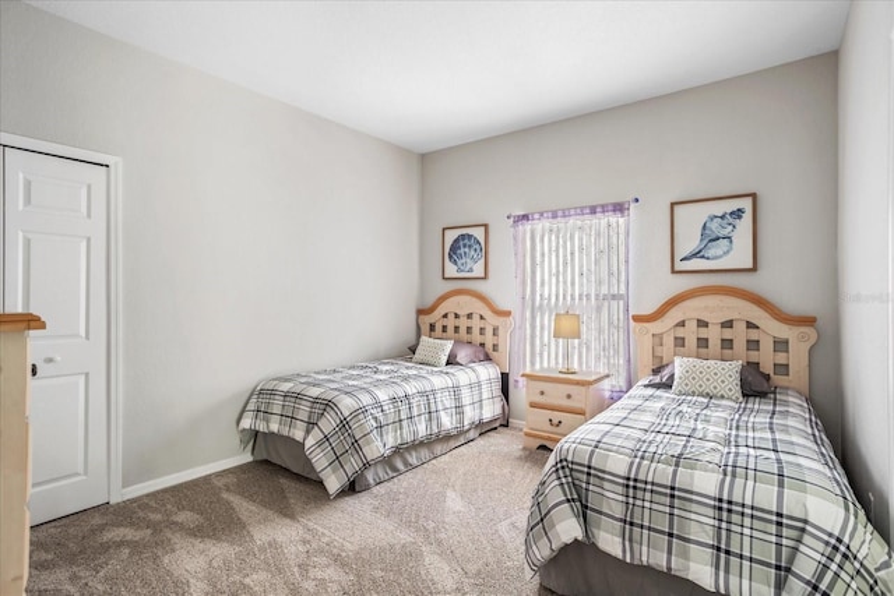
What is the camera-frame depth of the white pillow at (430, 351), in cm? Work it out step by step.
Edges: (415, 348), (449, 354)
Real size across the view: about 30.8 cm
Apparent size = sqrt((449 - 415)^2 + (354 - 348)^2) = 35 px
Focal length: about 480 px
Distance = focal length * real size / apparent size = 480 * 30.8 / 35 = 422.4 cm
